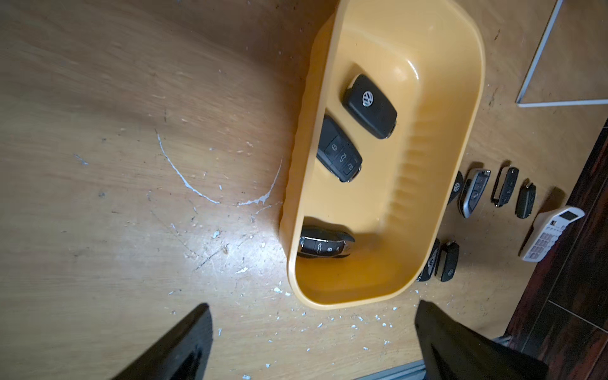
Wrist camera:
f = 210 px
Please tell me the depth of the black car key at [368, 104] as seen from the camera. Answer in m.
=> 0.212 metres
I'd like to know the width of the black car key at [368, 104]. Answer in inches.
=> 1.5 inches
